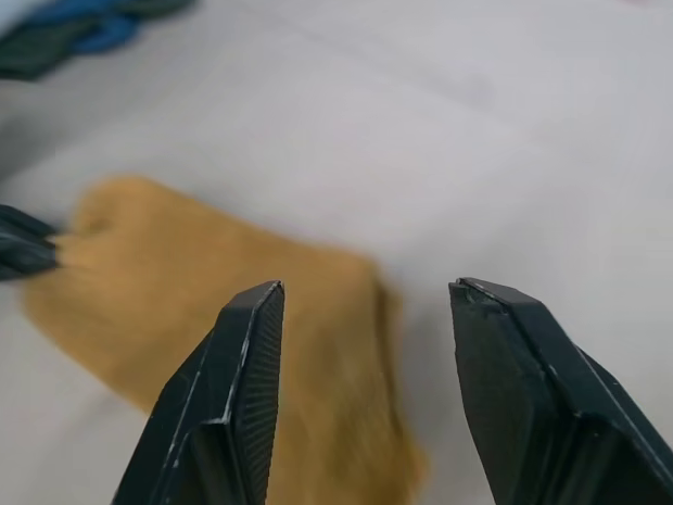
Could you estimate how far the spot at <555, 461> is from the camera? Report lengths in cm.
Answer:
6.1cm.
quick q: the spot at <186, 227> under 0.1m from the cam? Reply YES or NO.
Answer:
NO.
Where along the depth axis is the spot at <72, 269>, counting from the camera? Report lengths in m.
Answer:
0.175m.
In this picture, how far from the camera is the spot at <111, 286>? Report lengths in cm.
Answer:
17.1cm.
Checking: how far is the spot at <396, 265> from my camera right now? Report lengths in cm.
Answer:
17.8cm.
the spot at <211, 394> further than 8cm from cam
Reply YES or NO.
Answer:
NO.
